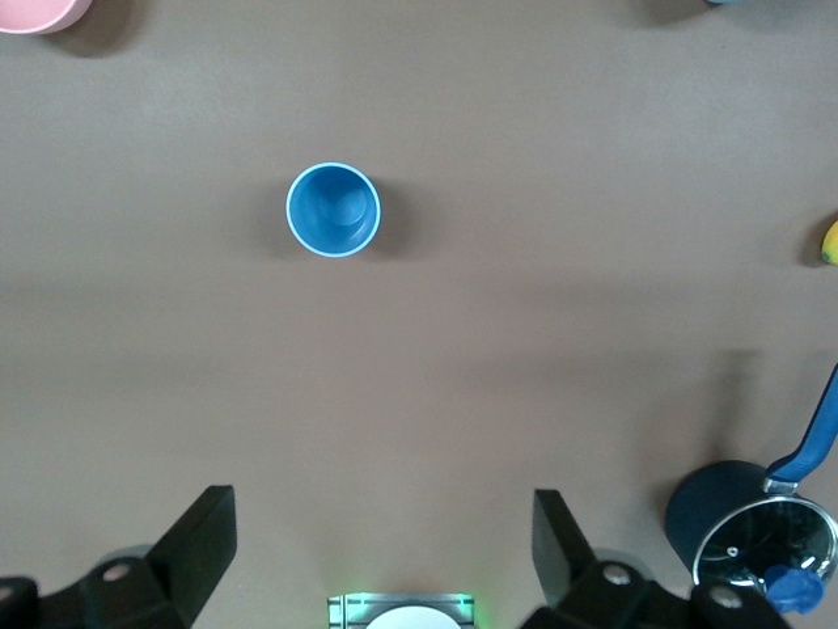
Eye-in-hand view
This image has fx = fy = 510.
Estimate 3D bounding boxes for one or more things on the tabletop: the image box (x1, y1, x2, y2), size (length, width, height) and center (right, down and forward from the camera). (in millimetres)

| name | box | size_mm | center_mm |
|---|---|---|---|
| blue cup | [287, 162, 381, 258] | [79, 74, 92] | [-77, -102, 486] |

